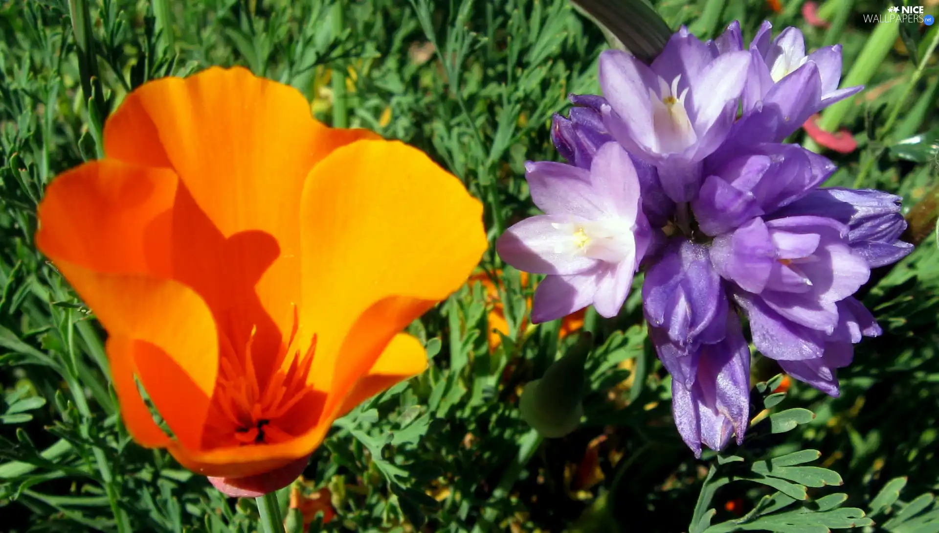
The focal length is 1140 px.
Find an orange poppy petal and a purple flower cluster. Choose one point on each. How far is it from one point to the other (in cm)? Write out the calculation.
Orange poppy petal: pixel (365, 276), depth ≈ 13.4 cm
Purple flower cluster: pixel (711, 218), depth ≈ 12.7 cm
Offset across the image ≈ 4.0 cm
Depth offset = 13.4 - 12.7 = 0.7 cm
Straight-line distance = sqrt(offset across the image^2 + depth offset^2) = sqrt(4.0^2 + 0.7^2) = 4.1 cm
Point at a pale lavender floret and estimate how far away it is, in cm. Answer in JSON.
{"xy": [580, 235], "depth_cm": 12.9}
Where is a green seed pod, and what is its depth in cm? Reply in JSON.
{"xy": [558, 393], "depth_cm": 13.8}
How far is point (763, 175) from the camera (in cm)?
12.3
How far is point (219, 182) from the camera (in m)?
0.135
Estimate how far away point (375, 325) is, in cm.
11.5
